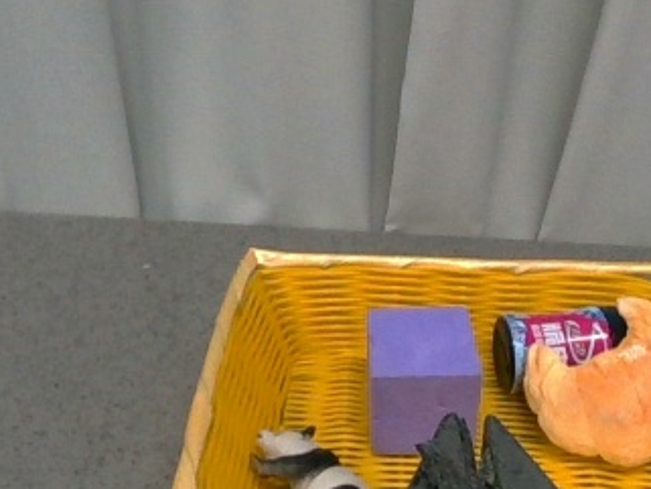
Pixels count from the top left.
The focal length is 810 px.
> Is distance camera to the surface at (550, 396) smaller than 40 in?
Yes.
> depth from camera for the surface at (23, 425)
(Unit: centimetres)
47.4 cm.
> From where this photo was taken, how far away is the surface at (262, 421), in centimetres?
44.5 cm.
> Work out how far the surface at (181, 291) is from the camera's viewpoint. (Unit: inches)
23.1 in.
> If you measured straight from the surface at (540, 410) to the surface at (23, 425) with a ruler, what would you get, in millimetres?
296 mm.
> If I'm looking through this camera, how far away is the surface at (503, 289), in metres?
0.513 m.
